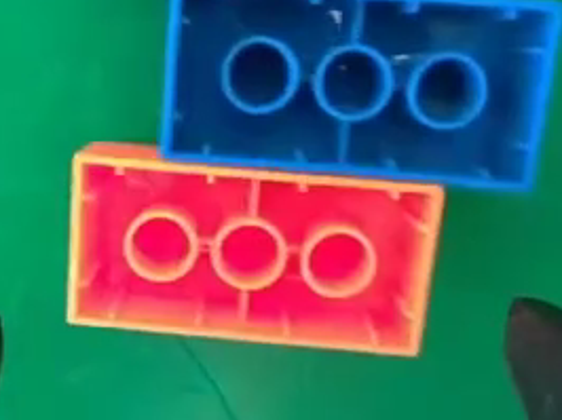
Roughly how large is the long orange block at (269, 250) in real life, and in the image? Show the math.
Physical size ≈ 7.0 cm
Opposite edges: (72, 231), (431, 266)
Apparent size = √((431 − 72)² + (266 − 231)²) = 361 px
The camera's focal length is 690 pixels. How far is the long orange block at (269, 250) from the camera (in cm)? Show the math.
Distance = focal length × physical size / apparent size = 690 × 7.0 / 361 = 13.4 cm
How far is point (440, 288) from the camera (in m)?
0.15
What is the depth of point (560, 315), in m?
0.10
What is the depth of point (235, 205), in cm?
13.7
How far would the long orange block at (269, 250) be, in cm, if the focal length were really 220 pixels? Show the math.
Distance = focal length × physical size / apparent size = 220 × 7.0 / 361 = 4.3 cm
